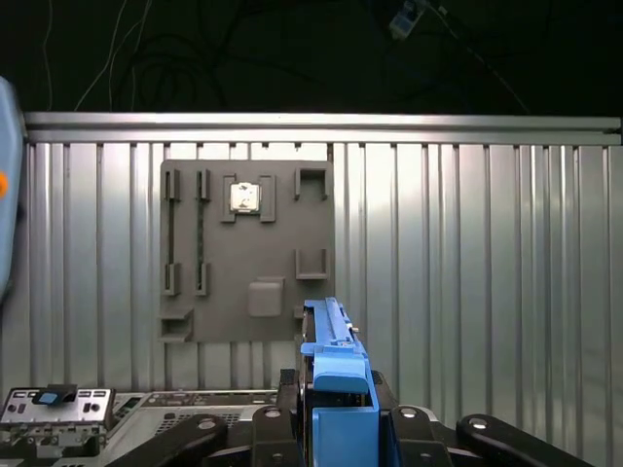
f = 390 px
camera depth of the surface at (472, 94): 4 feet.
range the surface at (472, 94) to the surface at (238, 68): 3 feet.
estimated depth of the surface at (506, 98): 4 feet.
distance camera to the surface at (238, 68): 4 feet.
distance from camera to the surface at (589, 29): 4 feet.
